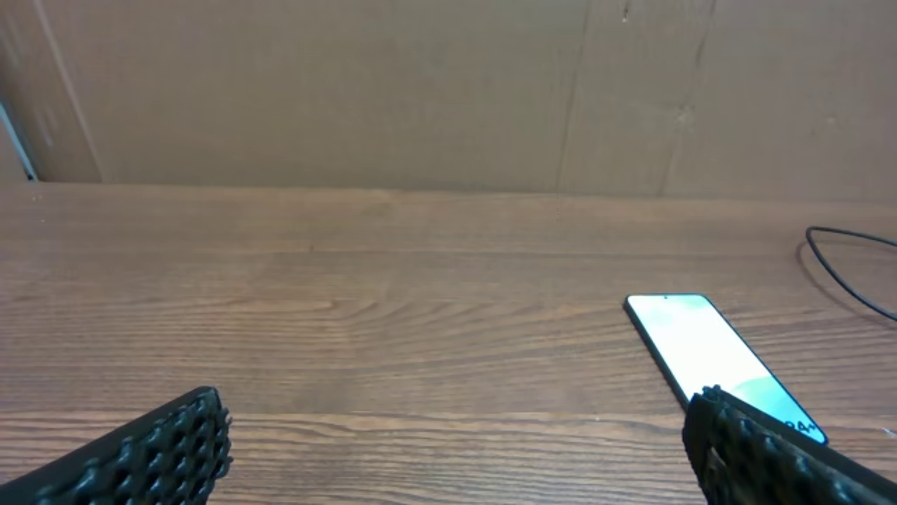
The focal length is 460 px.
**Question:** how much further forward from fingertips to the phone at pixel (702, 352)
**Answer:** The phone at pixel (702, 352): 20.5 centimetres.

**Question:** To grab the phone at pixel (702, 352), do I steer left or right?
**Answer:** Confirmed: right.

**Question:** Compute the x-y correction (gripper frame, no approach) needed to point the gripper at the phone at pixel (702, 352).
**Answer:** It's 19.2 centimetres to the right and 14.6 centimetres down.

